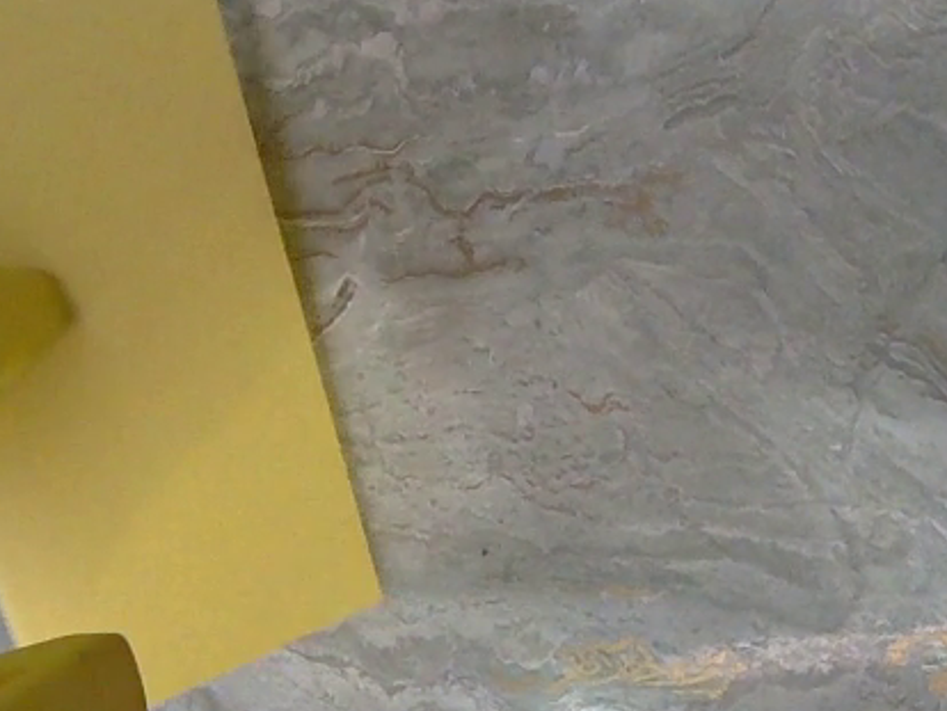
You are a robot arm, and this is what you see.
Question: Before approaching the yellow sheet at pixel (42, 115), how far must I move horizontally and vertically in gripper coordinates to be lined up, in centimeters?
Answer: left by 12.7 cm and up by 2.9 cm

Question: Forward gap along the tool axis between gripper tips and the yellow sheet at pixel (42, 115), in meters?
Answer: 0.146 m

